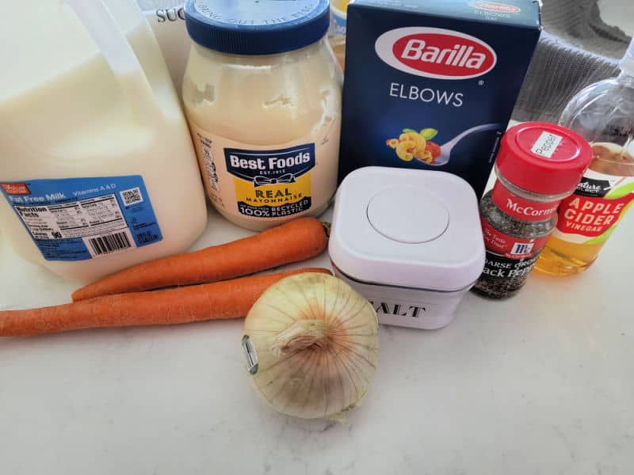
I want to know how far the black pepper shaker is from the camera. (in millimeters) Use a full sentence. The range from the camera to the black pepper shaker is 381 mm.
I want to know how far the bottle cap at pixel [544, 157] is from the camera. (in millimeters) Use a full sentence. The range from the camera to the bottle cap at pixel [544, 157] is 362 mm.
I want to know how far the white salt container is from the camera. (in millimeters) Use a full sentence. The range from the camera to the white salt container is 387 mm.
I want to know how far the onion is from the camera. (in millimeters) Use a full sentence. The range from the camera to the onion is 355 mm.
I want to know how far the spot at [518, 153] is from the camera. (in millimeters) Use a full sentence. The range from the camera to the spot at [518, 153] is 366 mm.
